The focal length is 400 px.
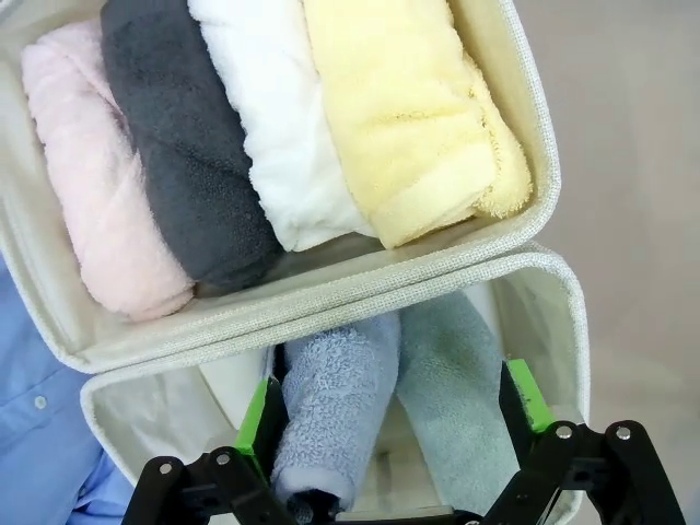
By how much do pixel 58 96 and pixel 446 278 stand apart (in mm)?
251

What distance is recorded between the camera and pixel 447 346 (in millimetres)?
247

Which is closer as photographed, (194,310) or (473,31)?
(473,31)

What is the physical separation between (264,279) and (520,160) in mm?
163

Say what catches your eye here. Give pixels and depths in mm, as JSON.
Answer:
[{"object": "lavender-blue cone", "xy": [329, 416], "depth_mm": 127}]

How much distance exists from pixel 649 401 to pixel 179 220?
1.600 ft

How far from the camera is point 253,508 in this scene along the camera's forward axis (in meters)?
0.075

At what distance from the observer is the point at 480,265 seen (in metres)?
0.157

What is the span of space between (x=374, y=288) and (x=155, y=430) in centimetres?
20.9

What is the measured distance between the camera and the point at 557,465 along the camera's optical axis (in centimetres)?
7.7

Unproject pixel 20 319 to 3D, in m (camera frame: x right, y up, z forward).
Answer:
(-0.279, -0.045, 0.251)

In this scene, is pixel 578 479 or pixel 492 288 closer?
pixel 578 479

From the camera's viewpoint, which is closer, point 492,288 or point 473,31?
point 473,31

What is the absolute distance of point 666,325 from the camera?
31.0cm

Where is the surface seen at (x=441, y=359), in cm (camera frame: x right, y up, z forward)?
(5.8, -5.8, 24.2)

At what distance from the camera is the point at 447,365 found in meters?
0.240

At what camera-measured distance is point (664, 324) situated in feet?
1.017

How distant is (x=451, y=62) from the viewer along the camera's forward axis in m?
0.164
